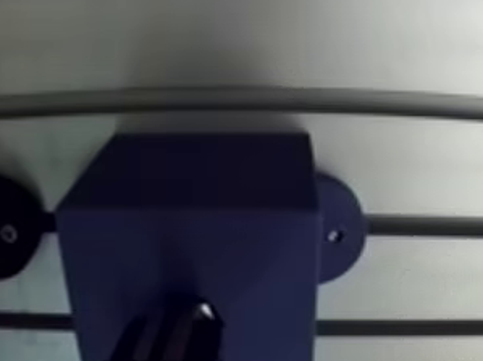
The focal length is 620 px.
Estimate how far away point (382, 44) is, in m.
0.209
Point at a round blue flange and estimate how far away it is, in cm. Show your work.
Pixel: (338, 203)
Edges: (341, 182), (342, 272)
Size in pixels = sqrt((342 - 341)^2 + (272 - 182)^2) = 90 px
Real size ≈ 3.6 cm
Depth = focal length * real size / size in pixels = 620 * 3.6 / 90 = 24.8 cm
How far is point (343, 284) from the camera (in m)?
0.258
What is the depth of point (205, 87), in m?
0.217
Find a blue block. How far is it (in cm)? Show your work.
Pixel: (188, 215)
Edges: (63, 264), (317, 264)
Size in pixels = 317 - 63 = 254 px
Real size ≈ 7.3 cm
Depth = focal length * real size / size in pixels = 620 * 7.3 / 254 = 17.8 cm
